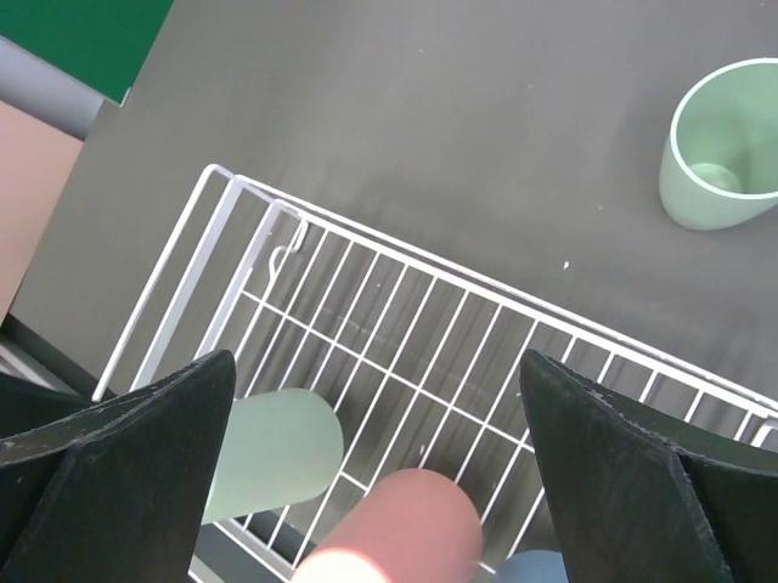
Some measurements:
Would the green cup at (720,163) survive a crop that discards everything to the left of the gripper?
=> yes
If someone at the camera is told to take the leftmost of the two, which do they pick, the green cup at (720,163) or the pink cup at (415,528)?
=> the pink cup
